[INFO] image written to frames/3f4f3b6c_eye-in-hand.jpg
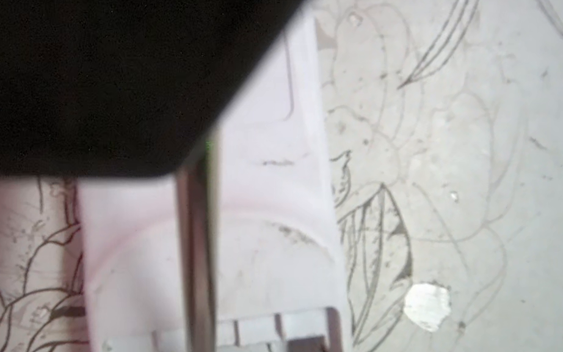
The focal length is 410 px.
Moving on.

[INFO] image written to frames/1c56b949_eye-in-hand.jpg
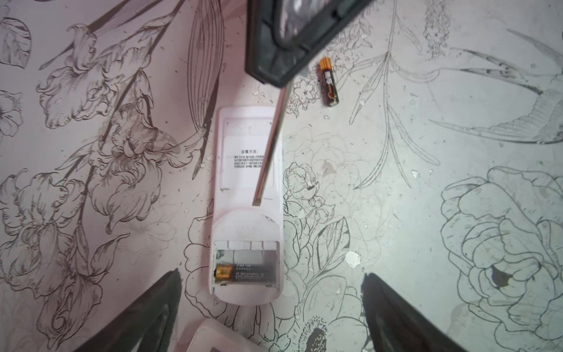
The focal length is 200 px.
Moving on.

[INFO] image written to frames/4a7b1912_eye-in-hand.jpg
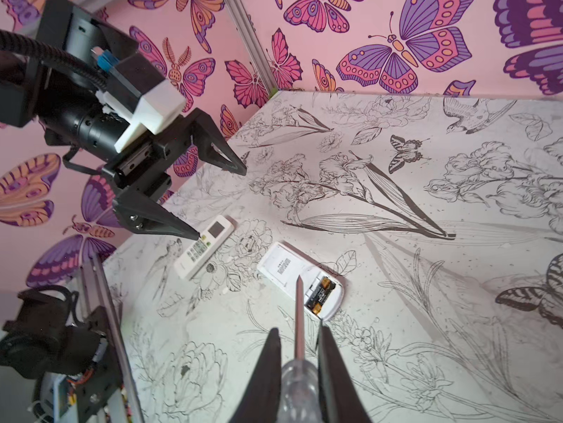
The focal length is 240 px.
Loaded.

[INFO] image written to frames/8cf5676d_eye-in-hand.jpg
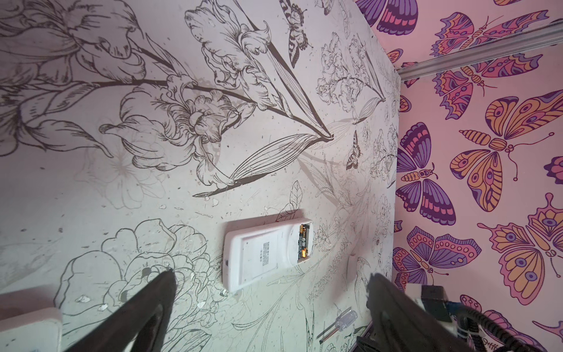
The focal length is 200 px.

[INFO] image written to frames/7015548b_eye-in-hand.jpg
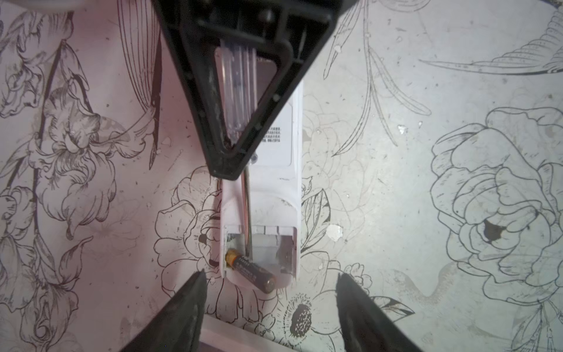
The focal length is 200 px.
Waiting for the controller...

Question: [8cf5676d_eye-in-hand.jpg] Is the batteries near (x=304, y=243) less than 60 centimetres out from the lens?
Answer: yes

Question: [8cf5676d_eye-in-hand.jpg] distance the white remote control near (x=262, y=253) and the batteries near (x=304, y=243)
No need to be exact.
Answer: 9 centimetres

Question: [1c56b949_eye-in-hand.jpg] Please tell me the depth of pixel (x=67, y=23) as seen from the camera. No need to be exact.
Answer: 21 centimetres

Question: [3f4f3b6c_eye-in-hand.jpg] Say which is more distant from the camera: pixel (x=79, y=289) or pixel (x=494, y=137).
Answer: pixel (x=494, y=137)

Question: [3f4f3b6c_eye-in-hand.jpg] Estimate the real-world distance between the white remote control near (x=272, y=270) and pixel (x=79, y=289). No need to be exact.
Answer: 5 centimetres

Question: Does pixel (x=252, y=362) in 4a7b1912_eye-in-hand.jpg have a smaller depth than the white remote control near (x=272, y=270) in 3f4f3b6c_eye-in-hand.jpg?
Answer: no

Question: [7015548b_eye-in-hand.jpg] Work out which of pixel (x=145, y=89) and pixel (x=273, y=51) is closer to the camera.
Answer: pixel (x=273, y=51)

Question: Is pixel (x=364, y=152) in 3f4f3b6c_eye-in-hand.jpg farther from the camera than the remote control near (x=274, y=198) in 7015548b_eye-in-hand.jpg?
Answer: no

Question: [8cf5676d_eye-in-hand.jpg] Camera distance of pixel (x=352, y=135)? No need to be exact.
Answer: 43 centimetres

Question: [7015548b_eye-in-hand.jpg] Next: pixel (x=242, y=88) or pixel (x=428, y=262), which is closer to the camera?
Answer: pixel (x=242, y=88)

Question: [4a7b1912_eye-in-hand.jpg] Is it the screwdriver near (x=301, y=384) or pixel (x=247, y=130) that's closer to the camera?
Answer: the screwdriver near (x=301, y=384)

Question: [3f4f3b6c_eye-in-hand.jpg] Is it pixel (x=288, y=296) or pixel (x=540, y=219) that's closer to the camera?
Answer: pixel (x=288, y=296)

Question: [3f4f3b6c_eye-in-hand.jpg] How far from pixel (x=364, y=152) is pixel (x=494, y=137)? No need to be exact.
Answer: 4 centimetres

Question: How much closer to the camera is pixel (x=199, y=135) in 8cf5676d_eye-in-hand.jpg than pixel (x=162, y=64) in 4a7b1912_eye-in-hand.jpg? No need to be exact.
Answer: 46 centimetres

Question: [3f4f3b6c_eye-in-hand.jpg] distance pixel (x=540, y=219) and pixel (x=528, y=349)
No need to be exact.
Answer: 3 centimetres

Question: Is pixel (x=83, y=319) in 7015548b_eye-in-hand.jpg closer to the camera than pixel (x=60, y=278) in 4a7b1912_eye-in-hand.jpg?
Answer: yes

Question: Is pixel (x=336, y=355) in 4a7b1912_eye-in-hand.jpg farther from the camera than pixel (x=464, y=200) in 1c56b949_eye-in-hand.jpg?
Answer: no

